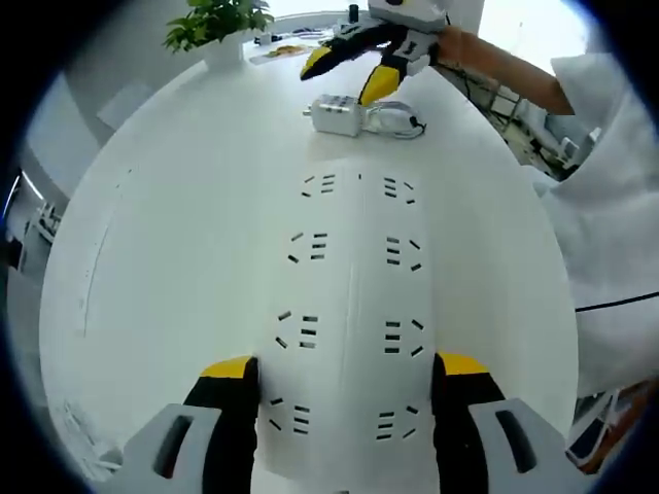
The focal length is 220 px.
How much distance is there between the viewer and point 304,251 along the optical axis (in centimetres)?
11.8

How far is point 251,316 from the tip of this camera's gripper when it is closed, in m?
0.055

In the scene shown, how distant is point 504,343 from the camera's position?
0.377 feet

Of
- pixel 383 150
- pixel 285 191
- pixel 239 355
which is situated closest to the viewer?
pixel 239 355

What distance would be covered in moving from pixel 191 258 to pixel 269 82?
355 millimetres

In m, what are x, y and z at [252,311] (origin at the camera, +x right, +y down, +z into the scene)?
(-0.056, 0.036, 0.131)

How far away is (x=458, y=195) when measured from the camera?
0.168 meters

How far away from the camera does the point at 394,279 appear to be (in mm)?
109

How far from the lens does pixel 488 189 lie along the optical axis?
0.172 m

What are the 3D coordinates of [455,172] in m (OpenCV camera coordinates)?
(0.115, -0.083, 0.180)

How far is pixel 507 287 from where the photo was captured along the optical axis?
132 millimetres

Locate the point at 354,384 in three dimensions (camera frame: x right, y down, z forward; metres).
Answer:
(0.007, 0.058, 0.086)

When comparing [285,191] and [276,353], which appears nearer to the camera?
[276,353]

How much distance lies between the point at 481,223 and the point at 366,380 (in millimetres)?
154

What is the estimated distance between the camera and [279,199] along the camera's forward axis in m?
0.167

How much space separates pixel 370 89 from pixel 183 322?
0.795ft

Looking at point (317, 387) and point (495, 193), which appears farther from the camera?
point (495, 193)

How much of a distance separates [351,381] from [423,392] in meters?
0.038

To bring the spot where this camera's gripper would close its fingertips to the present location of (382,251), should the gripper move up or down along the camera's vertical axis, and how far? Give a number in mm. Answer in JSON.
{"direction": "up", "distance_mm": 53}

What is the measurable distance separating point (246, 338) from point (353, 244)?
0.089m

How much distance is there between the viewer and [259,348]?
101 millimetres

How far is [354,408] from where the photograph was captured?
0.081m

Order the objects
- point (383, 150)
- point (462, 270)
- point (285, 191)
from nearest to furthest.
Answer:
1. point (462, 270)
2. point (285, 191)
3. point (383, 150)

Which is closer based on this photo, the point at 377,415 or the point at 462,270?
the point at 377,415

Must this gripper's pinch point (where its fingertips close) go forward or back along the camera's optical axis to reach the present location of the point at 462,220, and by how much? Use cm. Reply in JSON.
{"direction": "forward", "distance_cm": 3.2}

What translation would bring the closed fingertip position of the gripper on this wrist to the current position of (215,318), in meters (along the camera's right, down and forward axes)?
(-0.082, -0.008, 0.004)

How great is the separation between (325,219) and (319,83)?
303 mm
